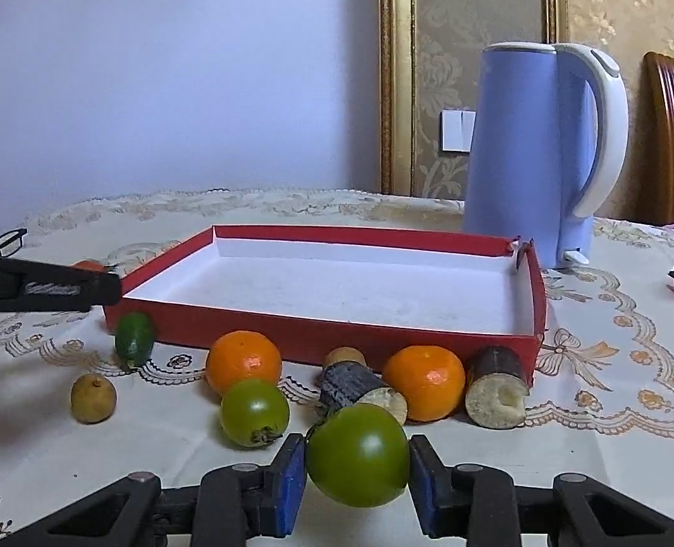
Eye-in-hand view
Is the tray at (324,342) out past 50 cm from the camera? Answer yes or no. No
Which one is more in the foreground, the blue kettle at (542,152) or the brown longan at (93,398)? The brown longan
How long would a straight line from the brown longan at (93,398) to the point at (564,7) be in cm? No need to be exact. Around 109 cm
What distance separates the small green oval fruit at (134,336) from the camera in cm? No need to be exact. Around 29 cm
